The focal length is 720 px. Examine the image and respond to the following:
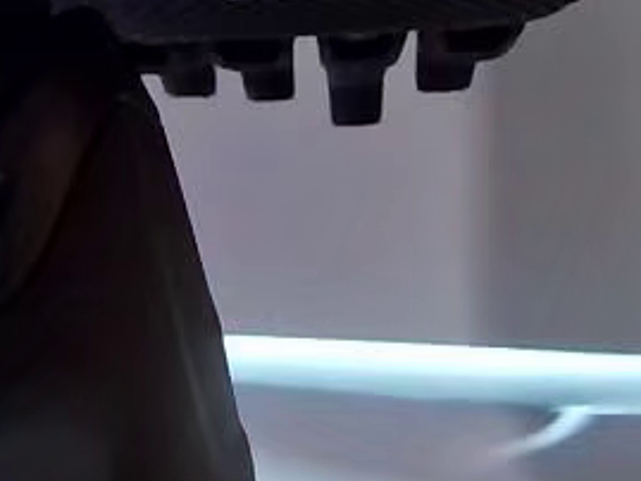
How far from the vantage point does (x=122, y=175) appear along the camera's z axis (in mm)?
68

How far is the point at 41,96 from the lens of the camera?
0.06 m

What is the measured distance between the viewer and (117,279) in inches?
2.60

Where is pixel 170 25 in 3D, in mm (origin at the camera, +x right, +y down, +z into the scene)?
(-18, -26, 84)

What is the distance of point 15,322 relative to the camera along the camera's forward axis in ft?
0.18

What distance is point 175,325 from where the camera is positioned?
0.08 metres

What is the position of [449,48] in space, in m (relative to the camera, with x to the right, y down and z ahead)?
(0.018, -0.027, 0.104)

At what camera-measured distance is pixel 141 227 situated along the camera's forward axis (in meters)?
0.07

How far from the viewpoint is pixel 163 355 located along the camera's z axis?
0.242 ft

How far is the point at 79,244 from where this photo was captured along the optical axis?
0.199ft

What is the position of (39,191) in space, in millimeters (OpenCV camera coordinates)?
(-22, -4, 56)

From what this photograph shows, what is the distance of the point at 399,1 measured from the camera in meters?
0.08

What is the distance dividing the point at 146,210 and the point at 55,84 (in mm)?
16
